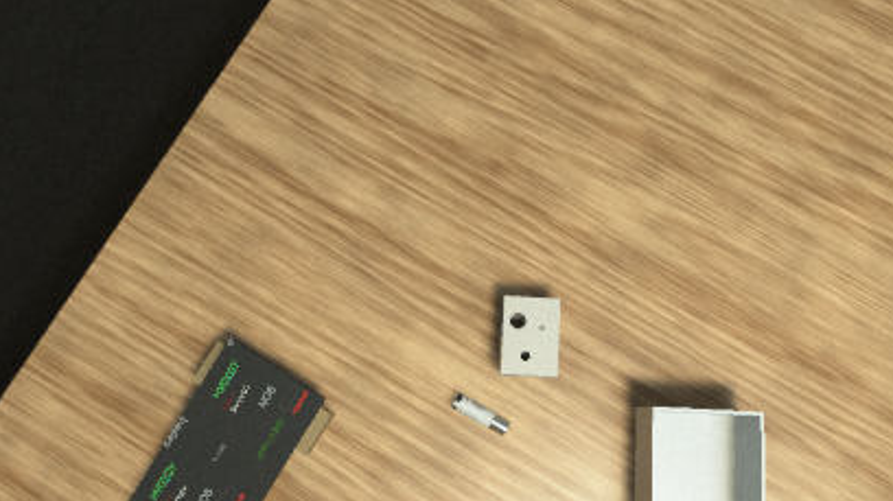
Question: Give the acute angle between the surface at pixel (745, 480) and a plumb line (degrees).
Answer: 1

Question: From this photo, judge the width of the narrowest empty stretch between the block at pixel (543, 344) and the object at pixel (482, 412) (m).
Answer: 0.029

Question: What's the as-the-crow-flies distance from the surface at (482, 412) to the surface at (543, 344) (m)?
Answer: 0.080

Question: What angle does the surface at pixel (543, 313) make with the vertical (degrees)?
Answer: 89

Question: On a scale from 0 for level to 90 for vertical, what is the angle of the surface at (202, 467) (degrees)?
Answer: 9

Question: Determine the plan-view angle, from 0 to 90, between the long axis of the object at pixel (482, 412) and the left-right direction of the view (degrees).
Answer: 30

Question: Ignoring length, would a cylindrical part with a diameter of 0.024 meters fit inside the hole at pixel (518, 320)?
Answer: No

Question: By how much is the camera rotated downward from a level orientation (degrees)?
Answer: 80

